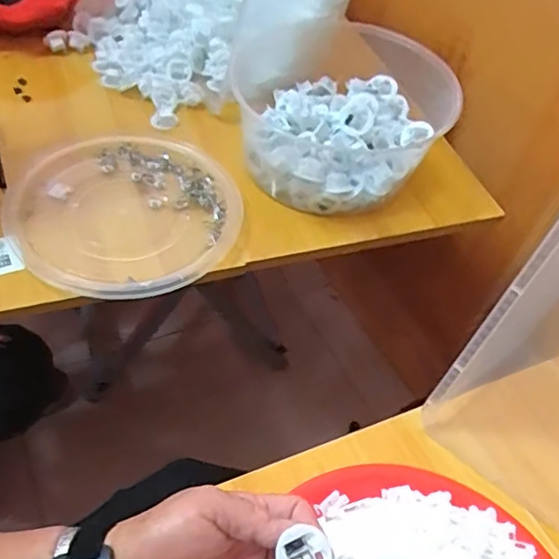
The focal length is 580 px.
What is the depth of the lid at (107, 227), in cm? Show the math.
Endpoints: (2, 216), (243, 216)
Physical size ≈ 25.0 cm
Size in the image = 243 - 2 = 241 px
Depth = focal length × physical size / size in the image = 580 × 25.0 / 241 = 60.2 cm
